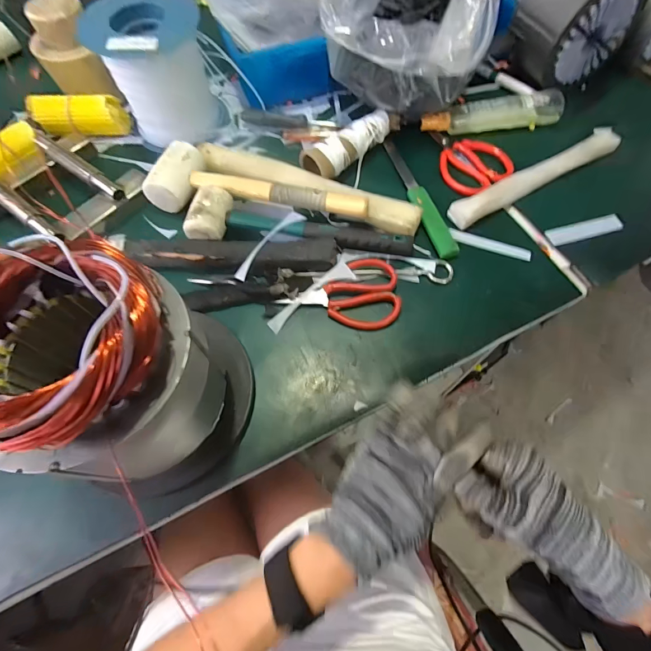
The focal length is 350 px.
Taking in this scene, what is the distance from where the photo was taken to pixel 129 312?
0.216 meters

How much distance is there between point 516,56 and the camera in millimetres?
572

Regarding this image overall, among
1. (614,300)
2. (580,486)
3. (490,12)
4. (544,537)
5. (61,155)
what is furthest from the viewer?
(614,300)

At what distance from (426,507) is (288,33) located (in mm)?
671

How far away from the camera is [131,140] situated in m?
0.561

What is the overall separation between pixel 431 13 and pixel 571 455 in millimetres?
1124

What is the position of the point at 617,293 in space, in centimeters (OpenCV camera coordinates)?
(99.5, -10.8, 116.9)

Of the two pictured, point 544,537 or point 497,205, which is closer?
point 544,537

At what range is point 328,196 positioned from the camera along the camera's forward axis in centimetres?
44.5

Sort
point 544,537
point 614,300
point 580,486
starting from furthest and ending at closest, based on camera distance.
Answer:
1. point 614,300
2. point 580,486
3. point 544,537

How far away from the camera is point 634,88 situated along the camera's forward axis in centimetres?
62.7

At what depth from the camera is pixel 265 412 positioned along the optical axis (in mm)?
372

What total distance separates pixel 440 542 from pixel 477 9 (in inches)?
46.90

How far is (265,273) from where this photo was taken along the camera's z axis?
44.0 centimetres

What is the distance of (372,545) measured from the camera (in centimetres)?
25.9

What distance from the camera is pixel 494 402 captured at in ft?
3.587

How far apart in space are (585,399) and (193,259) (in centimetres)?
124.7

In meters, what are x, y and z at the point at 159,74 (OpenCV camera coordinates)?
(-0.236, -0.358, 0.513)

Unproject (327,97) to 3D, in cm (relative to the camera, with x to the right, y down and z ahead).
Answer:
(0.3, -38.8, 60.5)

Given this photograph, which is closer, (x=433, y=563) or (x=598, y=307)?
(x=433, y=563)

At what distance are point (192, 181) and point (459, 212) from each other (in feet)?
1.175

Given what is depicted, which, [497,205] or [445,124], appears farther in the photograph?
[445,124]

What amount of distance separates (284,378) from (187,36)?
482 mm
